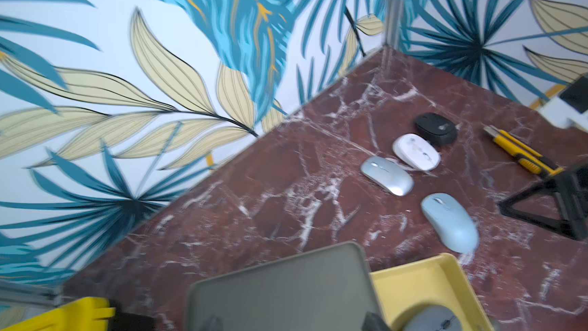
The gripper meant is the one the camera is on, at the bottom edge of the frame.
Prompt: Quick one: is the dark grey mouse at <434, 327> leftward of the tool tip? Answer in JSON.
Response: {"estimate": false}

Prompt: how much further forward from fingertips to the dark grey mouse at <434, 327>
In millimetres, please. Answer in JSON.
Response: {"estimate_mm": 159}

